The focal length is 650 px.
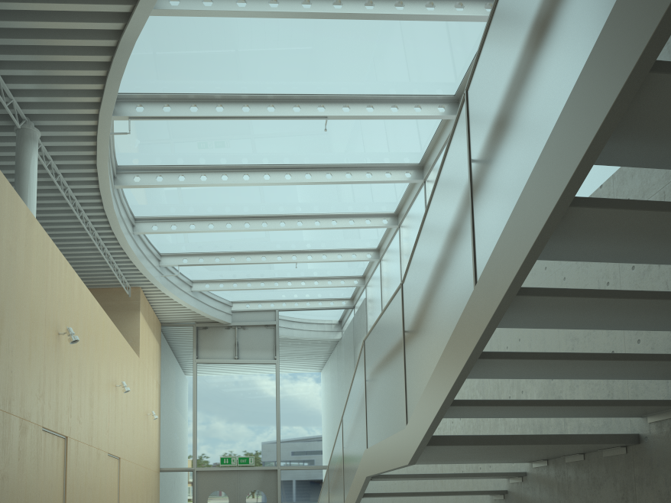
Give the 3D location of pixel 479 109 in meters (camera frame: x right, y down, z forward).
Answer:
(0.65, -0.61, 3.20)

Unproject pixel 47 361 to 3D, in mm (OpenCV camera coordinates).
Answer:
(-3055, 1142, 6922)

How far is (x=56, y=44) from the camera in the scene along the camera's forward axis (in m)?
6.57

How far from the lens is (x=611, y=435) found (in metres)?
4.11

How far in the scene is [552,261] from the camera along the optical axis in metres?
5.72

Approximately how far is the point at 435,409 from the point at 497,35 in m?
1.76

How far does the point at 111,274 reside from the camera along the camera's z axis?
12426 millimetres

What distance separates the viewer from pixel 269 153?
9710 millimetres

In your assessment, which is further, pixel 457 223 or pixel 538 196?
pixel 457 223

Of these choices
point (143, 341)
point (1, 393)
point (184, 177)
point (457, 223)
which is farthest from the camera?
point (143, 341)

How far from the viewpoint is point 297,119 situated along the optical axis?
851cm

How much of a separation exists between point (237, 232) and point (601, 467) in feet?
28.8

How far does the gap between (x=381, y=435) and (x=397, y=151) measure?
5.74 metres

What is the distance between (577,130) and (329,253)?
446 inches

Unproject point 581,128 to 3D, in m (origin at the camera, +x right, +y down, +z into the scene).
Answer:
(0.76, -0.36, 2.15)

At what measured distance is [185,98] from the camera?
8.35 metres

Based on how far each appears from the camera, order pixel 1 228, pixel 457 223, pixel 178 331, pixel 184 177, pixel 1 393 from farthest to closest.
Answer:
pixel 178 331 → pixel 184 177 → pixel 1 228 → pixel 1 393 → pixel 457 223

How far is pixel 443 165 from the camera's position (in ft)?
12.2

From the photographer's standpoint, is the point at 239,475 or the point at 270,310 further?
the point at 270,310

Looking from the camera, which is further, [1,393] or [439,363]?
[1,393]

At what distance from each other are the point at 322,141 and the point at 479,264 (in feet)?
22.0

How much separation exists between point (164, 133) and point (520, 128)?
703 cm

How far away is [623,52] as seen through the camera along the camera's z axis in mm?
1964
